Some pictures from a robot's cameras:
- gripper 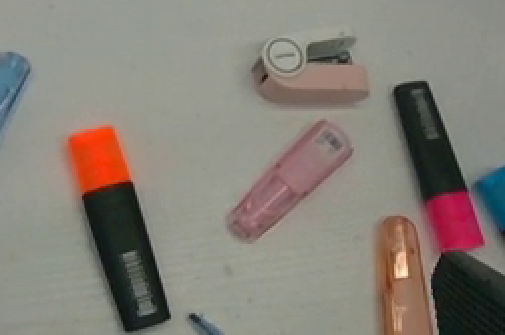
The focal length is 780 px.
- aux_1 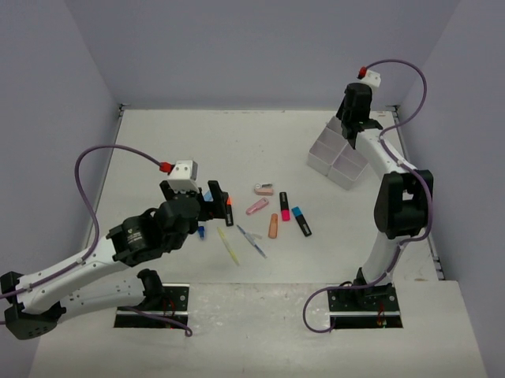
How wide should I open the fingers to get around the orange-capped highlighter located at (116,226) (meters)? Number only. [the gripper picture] 0.027
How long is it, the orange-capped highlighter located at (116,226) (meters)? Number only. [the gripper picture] 0.104
